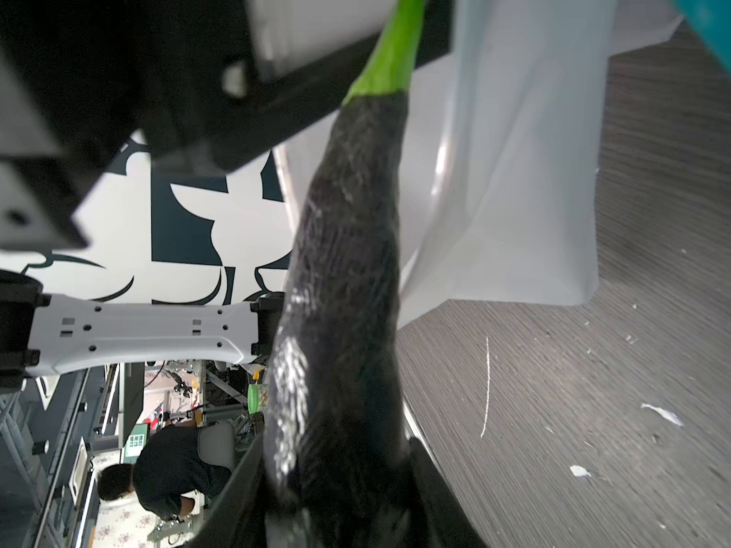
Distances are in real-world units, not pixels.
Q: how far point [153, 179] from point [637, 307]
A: 64.2 centimeters
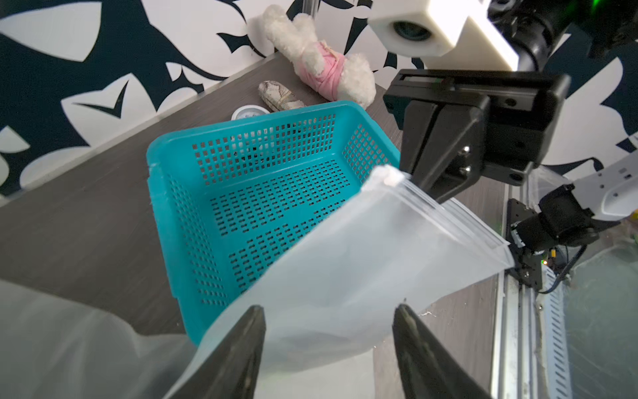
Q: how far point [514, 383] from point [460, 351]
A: 8.8 centimeters
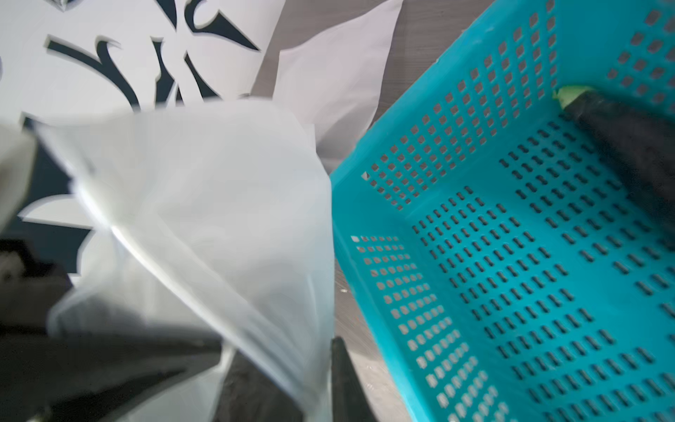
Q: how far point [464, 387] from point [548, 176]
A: 17.6 centimeters
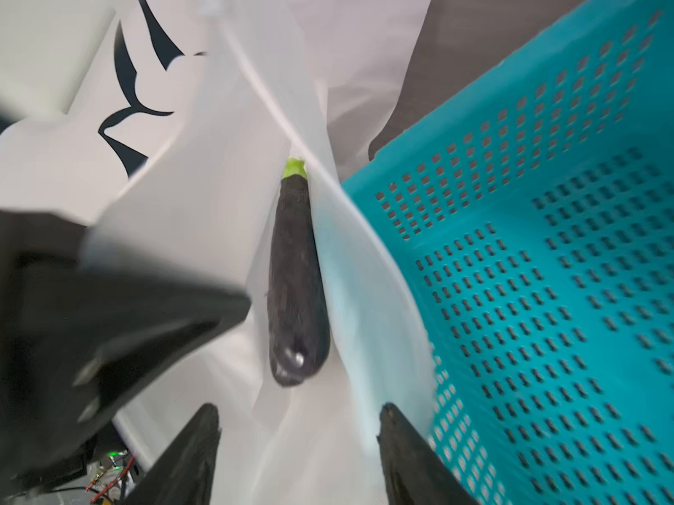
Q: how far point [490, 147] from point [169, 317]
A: 21.6 centimeters
